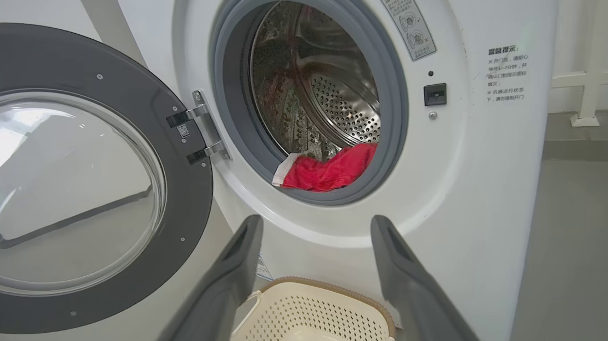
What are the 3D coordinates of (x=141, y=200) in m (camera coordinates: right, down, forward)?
(-0.263, 0.049, 0.435)

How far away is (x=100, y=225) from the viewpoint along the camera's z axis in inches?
16.04

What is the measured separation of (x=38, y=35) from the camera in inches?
12.93

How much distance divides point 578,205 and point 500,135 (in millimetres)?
623

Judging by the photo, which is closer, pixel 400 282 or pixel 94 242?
pixel 400 282

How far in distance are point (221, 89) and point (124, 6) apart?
212 millimetres

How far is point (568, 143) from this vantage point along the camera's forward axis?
69.3 centimetres

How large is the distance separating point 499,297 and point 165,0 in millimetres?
598

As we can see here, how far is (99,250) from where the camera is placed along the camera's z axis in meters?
0.41

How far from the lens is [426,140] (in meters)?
0.30

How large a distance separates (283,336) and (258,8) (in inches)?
22.56

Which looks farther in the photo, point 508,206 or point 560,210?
point 560,210

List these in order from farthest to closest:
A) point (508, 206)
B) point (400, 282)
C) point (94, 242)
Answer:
1. point (94, 242)
2. point (508, 206)
3. point (400, 282)

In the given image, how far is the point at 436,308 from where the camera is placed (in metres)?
0.06

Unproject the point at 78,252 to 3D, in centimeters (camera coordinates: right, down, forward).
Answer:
(-33.9, 12.4, 39.5)

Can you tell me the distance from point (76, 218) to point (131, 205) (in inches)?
2.84

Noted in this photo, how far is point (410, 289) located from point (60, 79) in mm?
477

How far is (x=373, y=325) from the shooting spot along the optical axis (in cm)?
43.0

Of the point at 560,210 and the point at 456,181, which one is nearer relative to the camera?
the point at 456,181

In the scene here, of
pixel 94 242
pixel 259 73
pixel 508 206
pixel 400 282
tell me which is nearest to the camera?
pixel 400 282

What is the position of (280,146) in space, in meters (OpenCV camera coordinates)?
(-0.046, -0.047, 0.530)

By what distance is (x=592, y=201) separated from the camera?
2.009ft

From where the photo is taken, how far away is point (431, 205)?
31.9 cm
